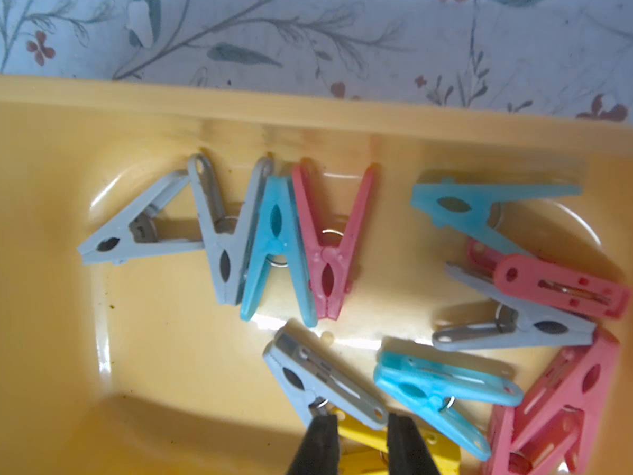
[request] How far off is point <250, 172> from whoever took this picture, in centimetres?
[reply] approximately 14.5 cm
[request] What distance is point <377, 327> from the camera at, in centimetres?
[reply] approximately 14.6 cm
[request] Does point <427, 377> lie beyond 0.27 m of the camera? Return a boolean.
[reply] false
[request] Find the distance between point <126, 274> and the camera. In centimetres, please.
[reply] approximately 17.1 cm
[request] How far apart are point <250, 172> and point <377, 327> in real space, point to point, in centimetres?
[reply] approximately 7.8 cm
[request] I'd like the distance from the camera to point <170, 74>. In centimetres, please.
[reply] approximately 15.2 cm
